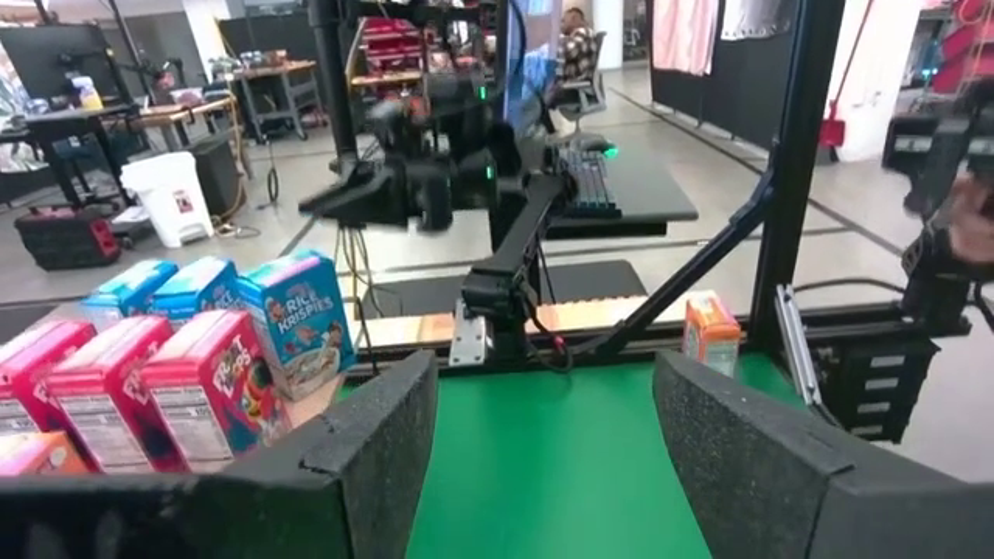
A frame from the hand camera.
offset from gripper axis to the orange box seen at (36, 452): 25.2cm left / 11.5cm down
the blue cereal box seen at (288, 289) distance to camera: 43.3cm
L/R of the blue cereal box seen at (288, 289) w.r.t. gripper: Left
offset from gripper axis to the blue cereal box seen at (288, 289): 19.5cm left / 9.7cm down
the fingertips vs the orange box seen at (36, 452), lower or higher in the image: Higher
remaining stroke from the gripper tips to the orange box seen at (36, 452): 11.6cm
